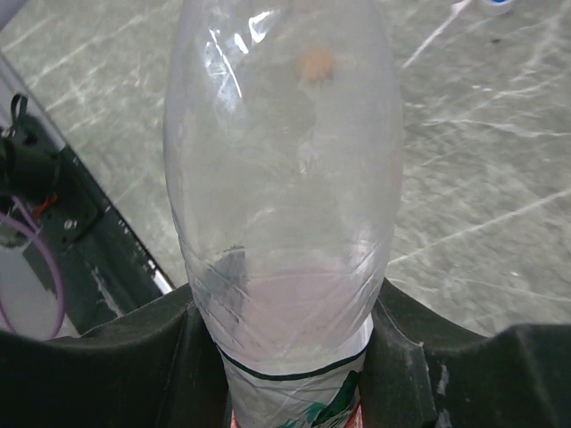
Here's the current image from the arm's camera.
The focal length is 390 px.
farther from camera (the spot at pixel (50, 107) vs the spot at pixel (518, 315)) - the spot at pixel (50, 107)
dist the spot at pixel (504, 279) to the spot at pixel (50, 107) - 58.6 cm
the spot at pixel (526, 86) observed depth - 34.7 cm
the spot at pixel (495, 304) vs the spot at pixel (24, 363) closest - the spot at pixel (24, 363)
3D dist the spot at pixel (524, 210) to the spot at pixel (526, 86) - 11.9 cm
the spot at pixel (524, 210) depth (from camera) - 32.9 cm
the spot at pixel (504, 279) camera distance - 32.5 cm
